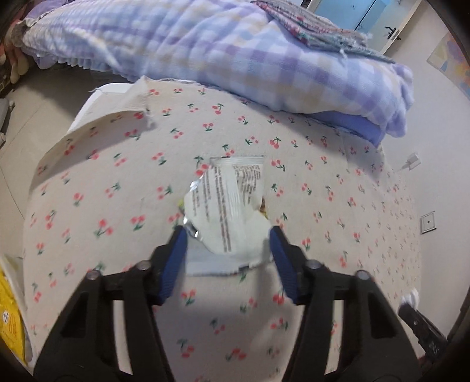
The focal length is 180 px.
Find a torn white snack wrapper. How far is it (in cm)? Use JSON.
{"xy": [222, 203], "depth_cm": 13.4}
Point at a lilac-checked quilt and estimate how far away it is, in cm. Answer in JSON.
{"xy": [226, 44], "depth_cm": 17.9}
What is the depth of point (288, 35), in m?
0.161
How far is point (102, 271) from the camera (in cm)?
10.1
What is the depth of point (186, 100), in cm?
18.9
